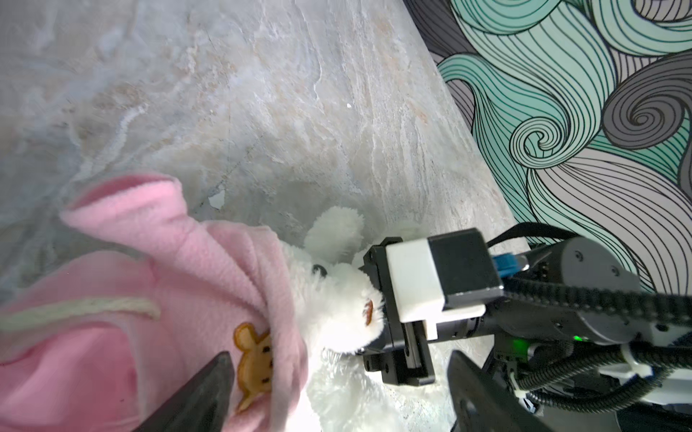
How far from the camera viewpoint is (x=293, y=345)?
11.1 cm

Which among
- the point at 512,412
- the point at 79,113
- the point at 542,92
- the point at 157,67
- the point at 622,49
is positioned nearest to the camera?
the point at 512,412

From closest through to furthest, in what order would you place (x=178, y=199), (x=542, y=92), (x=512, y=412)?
(x=512, y=412)
(x=178, y=199)
(x=542, y=92)

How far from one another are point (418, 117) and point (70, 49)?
18.82 inches

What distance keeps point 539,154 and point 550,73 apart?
15.5cm

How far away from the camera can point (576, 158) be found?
1.704ft

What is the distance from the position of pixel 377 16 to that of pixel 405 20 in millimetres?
91

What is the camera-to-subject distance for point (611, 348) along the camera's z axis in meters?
0.152

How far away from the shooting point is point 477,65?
57.2 centimetres

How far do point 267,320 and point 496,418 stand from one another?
0.090 metres

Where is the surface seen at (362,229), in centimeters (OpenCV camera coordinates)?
(3.0, 0.9, 34.1)

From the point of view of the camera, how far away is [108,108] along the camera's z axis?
0.229 meters

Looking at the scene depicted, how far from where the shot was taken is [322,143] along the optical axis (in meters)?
0.344

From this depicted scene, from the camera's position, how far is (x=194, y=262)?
0.342ft

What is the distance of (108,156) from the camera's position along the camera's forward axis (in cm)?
22.0

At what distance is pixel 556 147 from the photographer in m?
0.535

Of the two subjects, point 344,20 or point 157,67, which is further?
point 344,20

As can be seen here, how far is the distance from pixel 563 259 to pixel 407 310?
0.385 ft

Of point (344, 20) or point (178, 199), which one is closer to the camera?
point (178, 199)

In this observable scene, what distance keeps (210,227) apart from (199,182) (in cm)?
15.5

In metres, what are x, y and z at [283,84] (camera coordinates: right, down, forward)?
(-0.080, -0.179, 0.336)

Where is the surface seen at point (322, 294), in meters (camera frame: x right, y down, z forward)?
(-0.011, 0.039, 0.140)

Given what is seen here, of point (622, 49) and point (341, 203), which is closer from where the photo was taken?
point (341, 203)
